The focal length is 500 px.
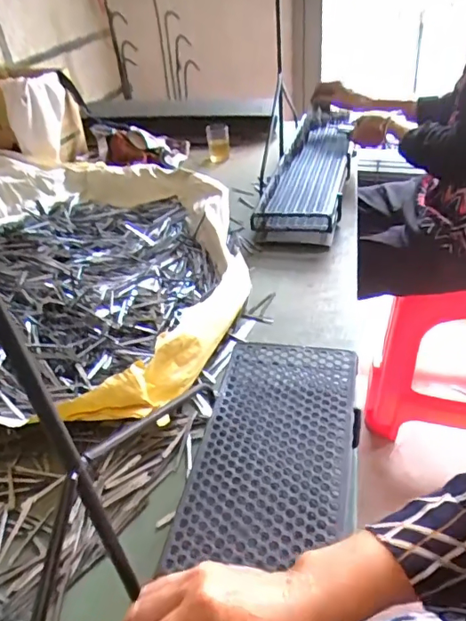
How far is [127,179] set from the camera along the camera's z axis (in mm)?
1196

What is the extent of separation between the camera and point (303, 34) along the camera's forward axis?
259.7 cm

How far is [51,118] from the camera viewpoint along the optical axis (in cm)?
130.1

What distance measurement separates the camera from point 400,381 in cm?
121.9

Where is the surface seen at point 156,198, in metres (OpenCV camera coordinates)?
(-0.185, -0.272, 1.206)

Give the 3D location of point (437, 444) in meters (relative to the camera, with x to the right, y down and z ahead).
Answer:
(0.516, 0.337, 1.247)

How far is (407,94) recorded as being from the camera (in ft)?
4.362

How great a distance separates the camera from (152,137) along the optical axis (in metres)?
1.435

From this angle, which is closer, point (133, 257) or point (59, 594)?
point (59, 594)

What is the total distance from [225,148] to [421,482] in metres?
1.030

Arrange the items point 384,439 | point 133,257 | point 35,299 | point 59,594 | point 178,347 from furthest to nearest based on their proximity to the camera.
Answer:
point 384,439, point 133,257, point 35,299, point 178,347, point 59,594

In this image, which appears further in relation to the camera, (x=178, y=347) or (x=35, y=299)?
(x=35, y=299)

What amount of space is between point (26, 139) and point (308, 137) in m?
0.753

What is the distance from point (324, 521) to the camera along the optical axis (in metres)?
0.512

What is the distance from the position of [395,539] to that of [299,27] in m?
2.684

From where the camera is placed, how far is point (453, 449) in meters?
1.234

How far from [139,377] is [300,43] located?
8.357 feet

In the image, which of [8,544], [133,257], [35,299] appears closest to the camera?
[8,544]

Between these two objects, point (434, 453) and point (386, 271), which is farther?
point (434, 453)

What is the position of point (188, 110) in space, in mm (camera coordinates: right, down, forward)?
(-188, -852, 2114)

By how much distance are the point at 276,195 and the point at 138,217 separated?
0.313 meters

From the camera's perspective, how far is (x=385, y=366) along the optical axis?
1231 millimetres

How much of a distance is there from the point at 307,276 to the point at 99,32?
178.9 cm
